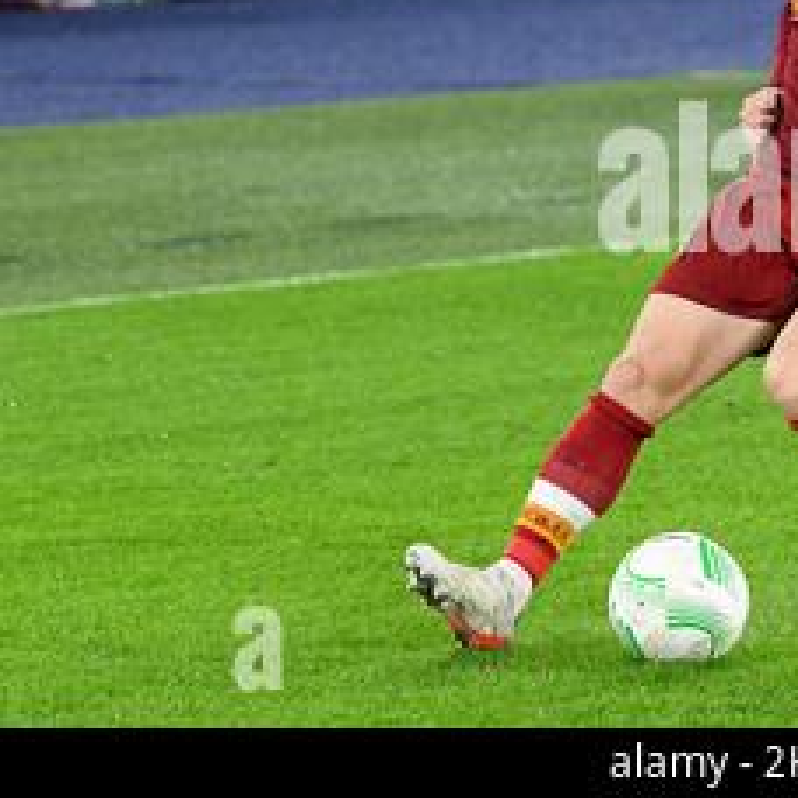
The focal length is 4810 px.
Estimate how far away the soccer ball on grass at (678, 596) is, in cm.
1075.0
